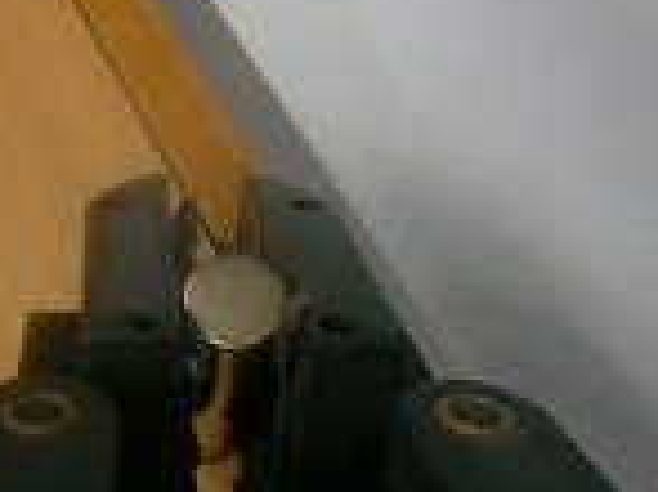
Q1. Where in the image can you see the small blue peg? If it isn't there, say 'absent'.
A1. absent

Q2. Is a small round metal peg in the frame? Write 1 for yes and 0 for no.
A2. 1

